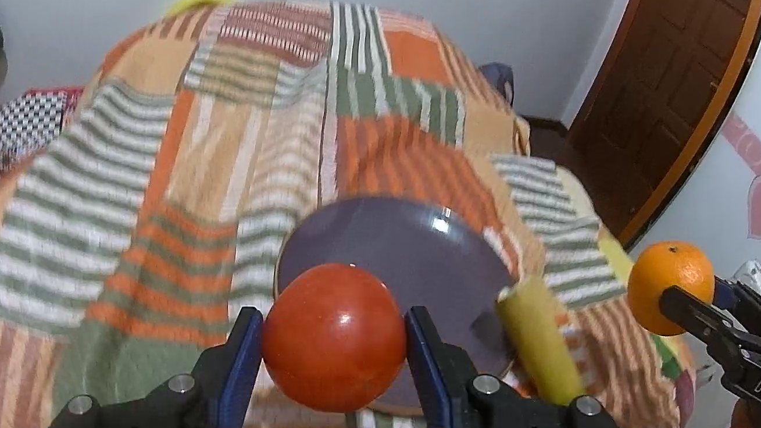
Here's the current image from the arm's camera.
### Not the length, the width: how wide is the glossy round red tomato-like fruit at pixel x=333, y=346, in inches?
1.8 in

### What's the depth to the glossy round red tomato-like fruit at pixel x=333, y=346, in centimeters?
10.0 cm

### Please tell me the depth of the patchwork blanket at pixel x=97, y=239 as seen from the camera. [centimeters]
24.3 cm

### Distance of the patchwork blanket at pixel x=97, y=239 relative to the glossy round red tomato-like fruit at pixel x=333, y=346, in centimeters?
24.1 cm

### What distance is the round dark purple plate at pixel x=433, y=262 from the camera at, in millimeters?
286 mm

